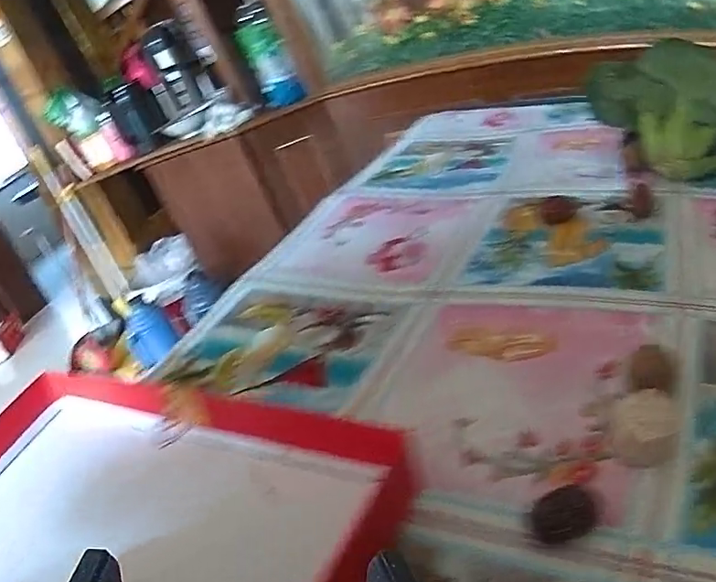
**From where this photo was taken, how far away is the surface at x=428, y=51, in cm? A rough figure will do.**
Its depth is about 130 cm.

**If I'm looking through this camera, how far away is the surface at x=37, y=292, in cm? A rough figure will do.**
It's 327 cm away.

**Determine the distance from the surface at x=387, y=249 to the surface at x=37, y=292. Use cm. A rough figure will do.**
It's about 355 cm.

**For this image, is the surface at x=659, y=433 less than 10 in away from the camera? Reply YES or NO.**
YES.

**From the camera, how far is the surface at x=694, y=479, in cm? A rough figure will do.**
I'd say 17 cm.

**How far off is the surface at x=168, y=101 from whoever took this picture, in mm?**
The camera is 1670 mm from the surface at x=168, y=101.

